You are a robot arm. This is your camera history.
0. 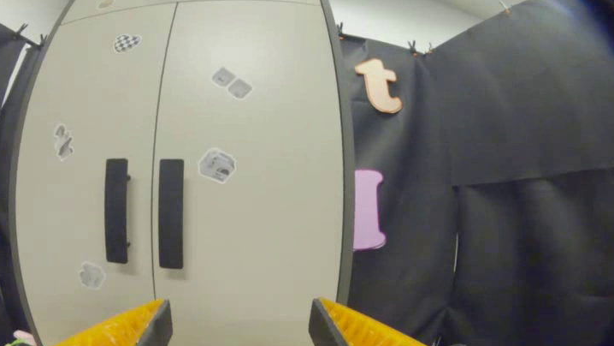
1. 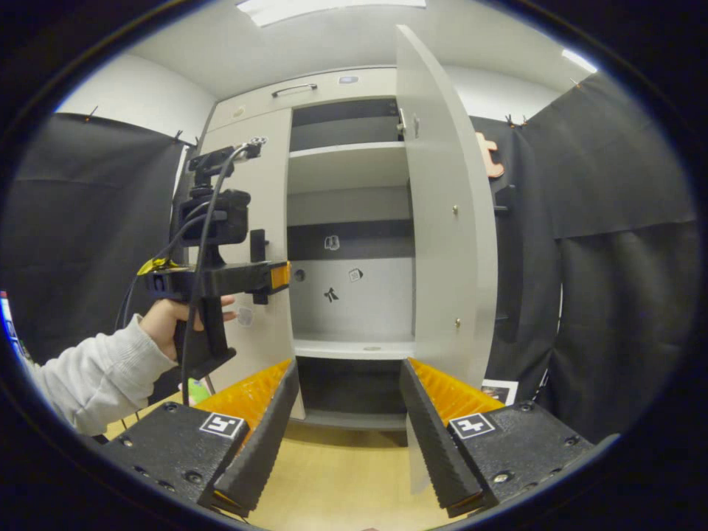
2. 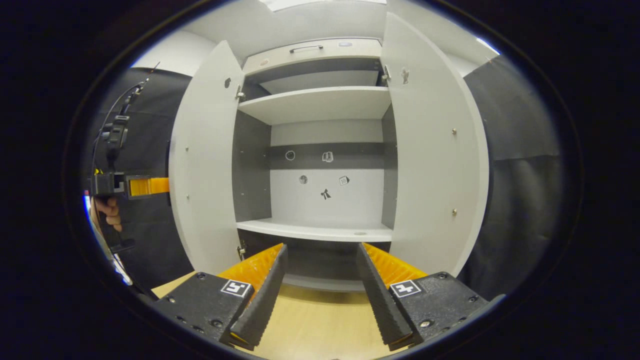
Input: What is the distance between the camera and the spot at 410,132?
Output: The spot at 410,132 has a depth from the camera of 15.1 cm.
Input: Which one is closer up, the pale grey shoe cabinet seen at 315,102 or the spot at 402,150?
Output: Of the spot at 402,150 and the pale grey shoe cabinet seen at 315,102, the one nearer the lens is the spot at 402,150.
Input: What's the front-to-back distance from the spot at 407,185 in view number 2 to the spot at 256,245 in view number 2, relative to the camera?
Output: The difference in camera distance, the spot at 256,245 in view number 2 minus the spot at 407,185 in view number 2, is 16.4 cm.
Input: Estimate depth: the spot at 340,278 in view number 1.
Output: In camera coordinates, the spot at 340,278 in view number 1 has a depth of 42.5 cm.
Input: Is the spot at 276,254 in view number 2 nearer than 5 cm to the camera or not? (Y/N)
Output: N
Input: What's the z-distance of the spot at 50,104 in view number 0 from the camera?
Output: Looking through the camera, the spot at 50,104 in view number 0 is about 27.3 cm away.
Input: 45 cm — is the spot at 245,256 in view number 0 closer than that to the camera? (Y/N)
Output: Y
